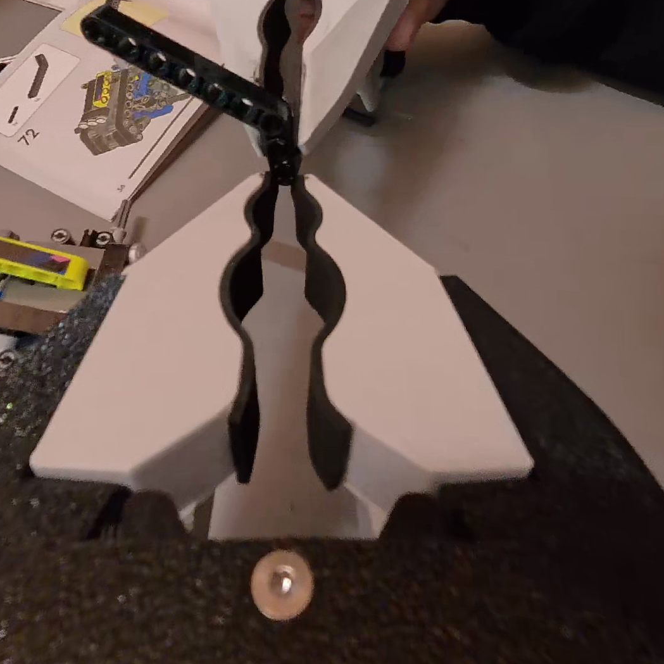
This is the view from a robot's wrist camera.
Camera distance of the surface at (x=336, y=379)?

8.0 cm

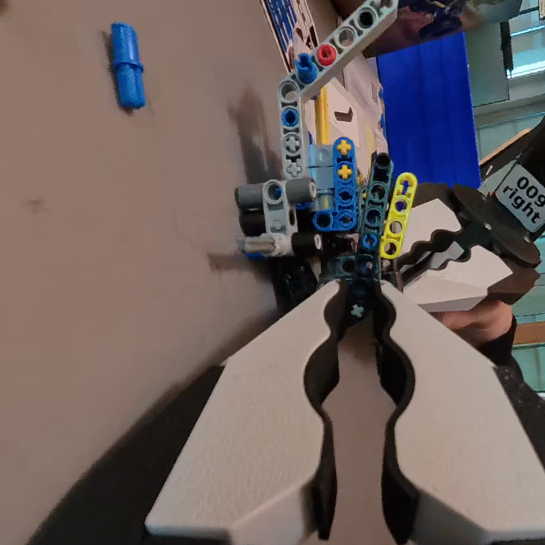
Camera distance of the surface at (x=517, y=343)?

352.5 cm

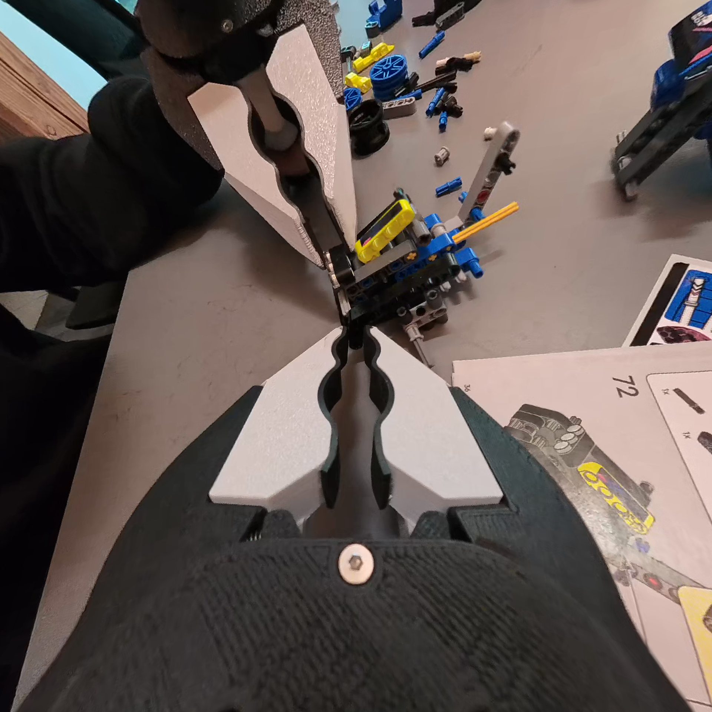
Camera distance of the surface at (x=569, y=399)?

12.2 cm

